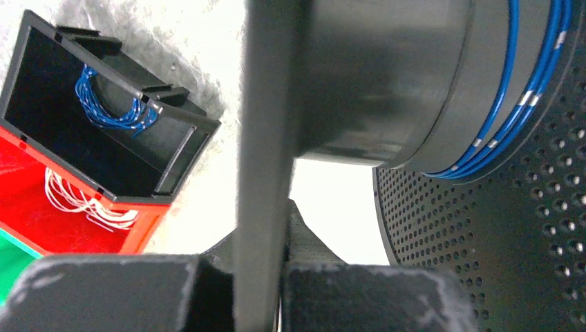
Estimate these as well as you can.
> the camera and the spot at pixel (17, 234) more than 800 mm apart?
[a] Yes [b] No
[b] No
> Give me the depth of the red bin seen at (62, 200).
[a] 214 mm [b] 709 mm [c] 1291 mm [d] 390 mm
[d] 390 mm
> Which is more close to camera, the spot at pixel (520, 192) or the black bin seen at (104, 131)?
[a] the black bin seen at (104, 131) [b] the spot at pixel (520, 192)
[b] the spot at pixel (520, 192)
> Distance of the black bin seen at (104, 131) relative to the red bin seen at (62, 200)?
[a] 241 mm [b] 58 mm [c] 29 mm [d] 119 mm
[d] 119 mm
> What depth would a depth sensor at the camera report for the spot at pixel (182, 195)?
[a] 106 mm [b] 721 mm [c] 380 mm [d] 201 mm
[c] 380 mm
